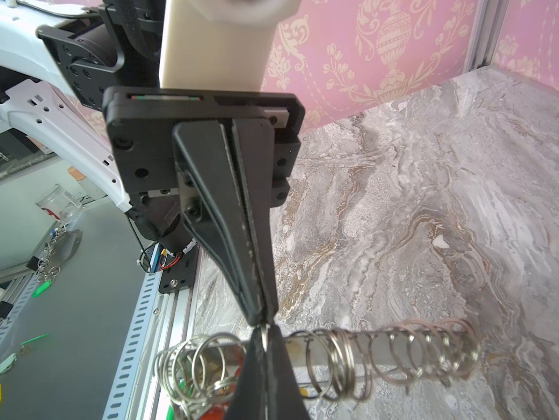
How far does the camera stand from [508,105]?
0.475 m

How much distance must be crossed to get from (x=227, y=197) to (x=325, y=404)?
0.283m

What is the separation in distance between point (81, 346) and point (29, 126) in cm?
35.3

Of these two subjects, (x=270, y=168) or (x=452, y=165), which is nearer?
(x=270, y=168)

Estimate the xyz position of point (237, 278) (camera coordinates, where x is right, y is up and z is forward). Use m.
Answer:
(-0.017, -0.025, 0.093)

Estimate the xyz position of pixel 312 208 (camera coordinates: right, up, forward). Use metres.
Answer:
(0.062, 0.004, 0.458)

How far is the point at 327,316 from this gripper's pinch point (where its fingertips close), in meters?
0.261

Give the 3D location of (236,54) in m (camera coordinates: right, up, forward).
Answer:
(-0.020, 0.068, 0.107)

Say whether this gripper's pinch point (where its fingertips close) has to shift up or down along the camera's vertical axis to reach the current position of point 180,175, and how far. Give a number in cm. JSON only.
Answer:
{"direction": "up", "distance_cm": 6.4}

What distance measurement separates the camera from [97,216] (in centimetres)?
67.4

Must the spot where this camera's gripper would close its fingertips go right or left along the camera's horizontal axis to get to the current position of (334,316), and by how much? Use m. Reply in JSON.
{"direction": "right", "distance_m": 0.080}

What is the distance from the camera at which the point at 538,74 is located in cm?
51.2

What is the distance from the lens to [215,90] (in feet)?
0.392

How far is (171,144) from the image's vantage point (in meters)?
0.107

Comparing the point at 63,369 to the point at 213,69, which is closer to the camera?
the point at 213,69

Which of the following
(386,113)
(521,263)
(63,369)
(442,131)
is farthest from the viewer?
(386,113)

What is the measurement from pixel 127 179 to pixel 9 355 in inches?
24.63

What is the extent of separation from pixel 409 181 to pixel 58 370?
2.250 ft

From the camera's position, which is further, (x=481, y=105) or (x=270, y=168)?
(x=481, y=105)

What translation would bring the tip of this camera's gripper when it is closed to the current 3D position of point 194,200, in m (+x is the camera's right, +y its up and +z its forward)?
(-0.040, 0.053, 0.032)

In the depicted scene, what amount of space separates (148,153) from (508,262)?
1.344 feet

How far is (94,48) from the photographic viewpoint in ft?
0.560

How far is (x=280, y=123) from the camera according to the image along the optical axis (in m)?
0.137

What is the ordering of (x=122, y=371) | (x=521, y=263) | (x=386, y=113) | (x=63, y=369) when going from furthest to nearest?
1. (x=386, y=113)
2. (x=63, y=369)
3. (x=122, y=371)
4. (x=521, y=263)

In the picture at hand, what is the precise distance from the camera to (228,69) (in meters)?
0.113

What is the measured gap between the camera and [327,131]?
1.949ft

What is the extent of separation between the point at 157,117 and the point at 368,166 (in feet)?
1.478
